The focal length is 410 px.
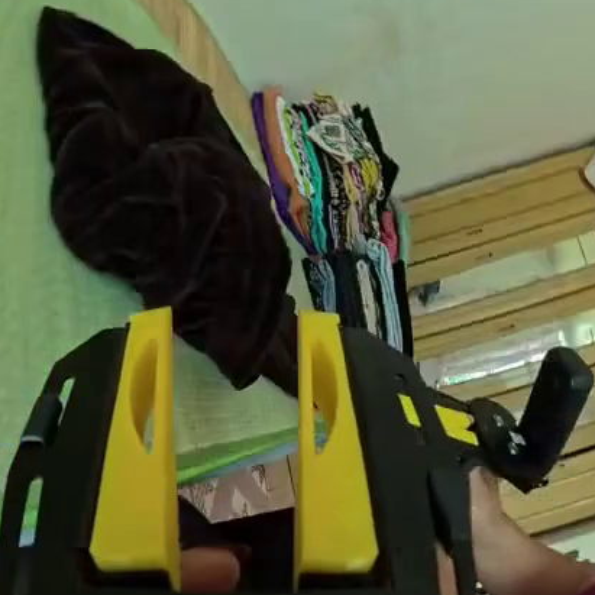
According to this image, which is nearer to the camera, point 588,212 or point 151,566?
point 151,566

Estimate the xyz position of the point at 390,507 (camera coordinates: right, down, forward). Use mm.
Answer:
(18, 38, 69)

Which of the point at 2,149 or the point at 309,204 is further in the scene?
the point at 309,204

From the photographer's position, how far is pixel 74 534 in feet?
0.18

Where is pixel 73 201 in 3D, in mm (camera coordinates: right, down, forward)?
(-169, -76, 276)

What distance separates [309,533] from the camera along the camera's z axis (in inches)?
2.51

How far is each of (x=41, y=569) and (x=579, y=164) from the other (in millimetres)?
2726

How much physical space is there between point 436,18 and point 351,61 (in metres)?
0.31

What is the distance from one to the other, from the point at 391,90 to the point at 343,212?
0.59 m

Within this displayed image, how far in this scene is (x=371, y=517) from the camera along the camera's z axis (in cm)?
6.7

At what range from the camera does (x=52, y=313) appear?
0.843 feet

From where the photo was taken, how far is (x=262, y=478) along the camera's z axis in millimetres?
1787

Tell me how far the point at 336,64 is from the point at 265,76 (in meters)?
0.23

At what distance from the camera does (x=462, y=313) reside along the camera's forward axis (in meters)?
2.04

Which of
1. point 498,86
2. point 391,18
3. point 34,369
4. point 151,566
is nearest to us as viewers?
point 151,566

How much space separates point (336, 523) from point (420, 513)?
0.055ft

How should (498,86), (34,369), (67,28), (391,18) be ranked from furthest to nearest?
1. (498,86)
2. (391,18)
3. (67,28)
4. (34,369)

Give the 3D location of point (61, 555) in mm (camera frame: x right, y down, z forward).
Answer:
(-39, 43, 52)

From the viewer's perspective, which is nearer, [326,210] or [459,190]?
[326,210]

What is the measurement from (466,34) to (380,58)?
32.3cm

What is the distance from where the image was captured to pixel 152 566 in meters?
0.06

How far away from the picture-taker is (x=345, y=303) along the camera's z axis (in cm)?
114.6

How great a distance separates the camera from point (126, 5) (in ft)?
1.77
